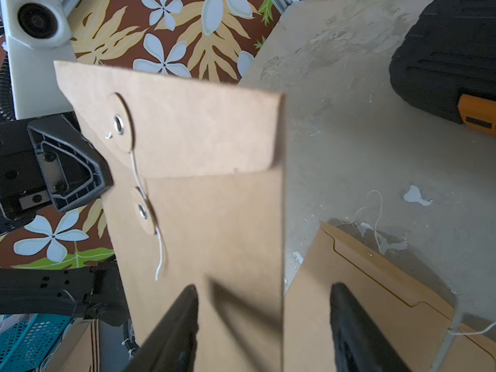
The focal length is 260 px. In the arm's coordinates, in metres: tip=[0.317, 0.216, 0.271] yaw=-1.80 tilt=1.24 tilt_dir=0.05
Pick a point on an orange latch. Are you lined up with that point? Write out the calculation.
Orange latch: pixel (478, 110)
Where the gripper would land if lowered vertically: (264, 298)
Offset right in the image ≈ 0.125 m
Offset up in the image ≈ 0.183 m
Image right, in the arm's axes = (cos(yaw), sin(yaw)) = (cos(-1.80), sin(-1.80)) = (-0.227, -0.974)
Image up, in the arm's axes = (-sin(yaw), cos(yaw)) = (0.974, -0.227)
Move = offset right * image right + offset up * image up = 0.125 * (-0.227, -0.974) + 0.183 * (0.974, -0.227) = (0.150, -0.163) m
Target = tip + move = (0.317, 0.216) + (0.150, -0.163) = (0.467, 0.053) m
Distance to move = sqrt(0.150^2 + (-0.163)^2) = 0.222 m
Lined up (within 0.02 m)? 0.222 >= 0.02, so no
